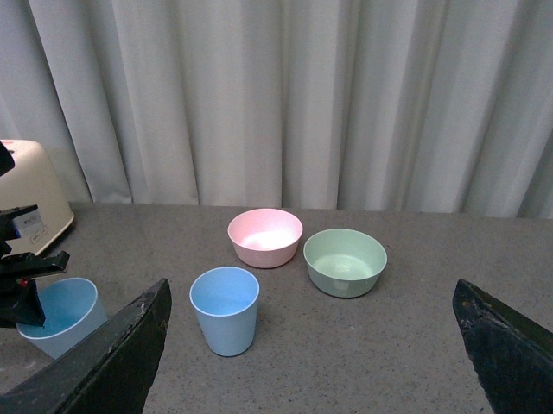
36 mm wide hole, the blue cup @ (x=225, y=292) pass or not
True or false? False
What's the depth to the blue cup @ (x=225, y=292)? 427 mm
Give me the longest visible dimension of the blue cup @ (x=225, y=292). 101 mm
